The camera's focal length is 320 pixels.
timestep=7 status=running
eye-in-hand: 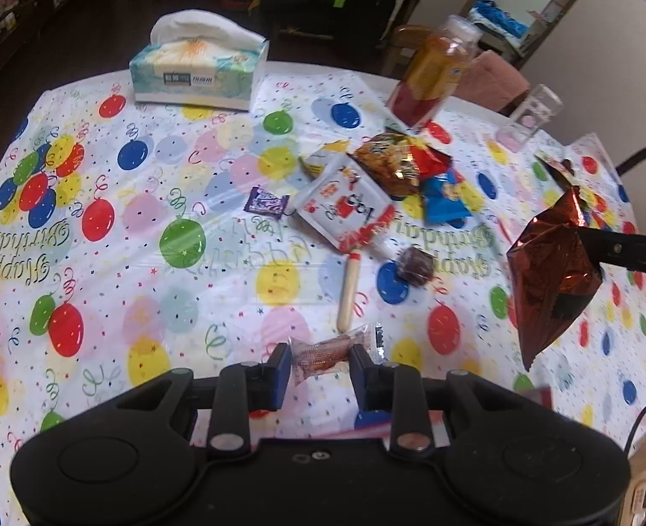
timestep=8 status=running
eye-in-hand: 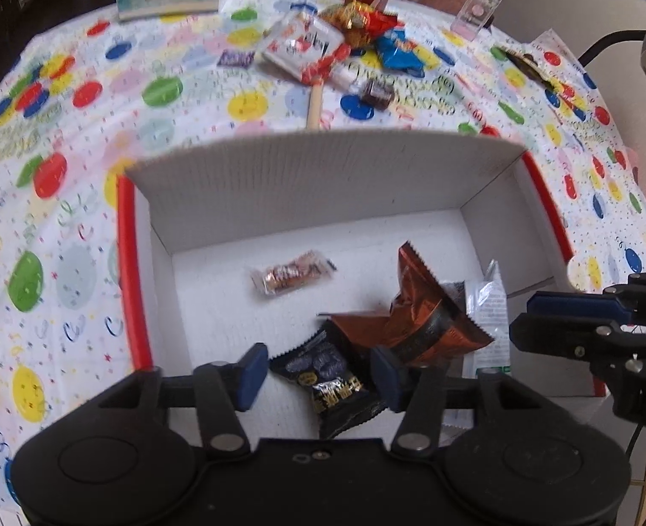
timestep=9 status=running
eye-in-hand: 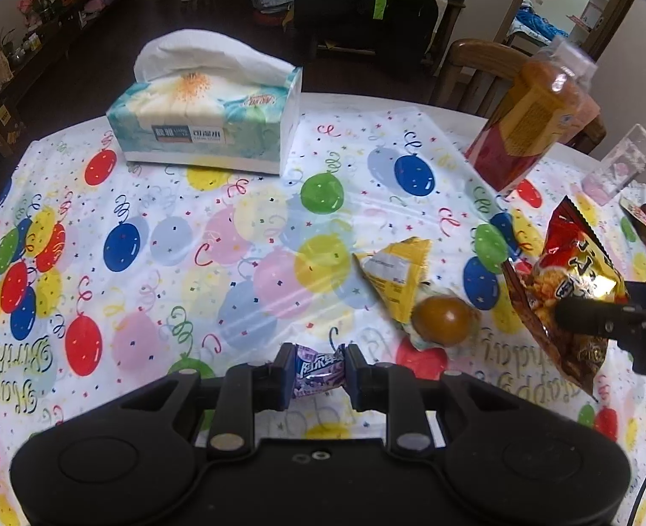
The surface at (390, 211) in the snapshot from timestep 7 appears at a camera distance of 30.3 centimetres.
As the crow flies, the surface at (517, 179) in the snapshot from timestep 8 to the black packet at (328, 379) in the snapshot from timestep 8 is 21.6 centimetres.
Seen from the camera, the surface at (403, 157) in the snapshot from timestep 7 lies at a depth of 30.9 centimetres.
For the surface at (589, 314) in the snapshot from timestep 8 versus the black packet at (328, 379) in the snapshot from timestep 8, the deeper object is the black packet at (328, 379) in the snapshot from timestep 8.
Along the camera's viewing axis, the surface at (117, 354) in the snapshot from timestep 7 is 22.6 centimetres out.
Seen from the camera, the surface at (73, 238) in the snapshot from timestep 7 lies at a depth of 25.0 centimetres.
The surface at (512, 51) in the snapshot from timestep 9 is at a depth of 47.7 centimetres.
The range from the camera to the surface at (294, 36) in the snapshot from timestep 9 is 156.2 centimetres.
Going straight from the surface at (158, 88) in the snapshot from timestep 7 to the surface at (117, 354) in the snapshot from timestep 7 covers 30.9 centimetres.
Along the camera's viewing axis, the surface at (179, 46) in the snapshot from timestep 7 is 28.4 centimetres out.
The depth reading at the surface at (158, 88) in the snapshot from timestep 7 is 31.1 centimetres.
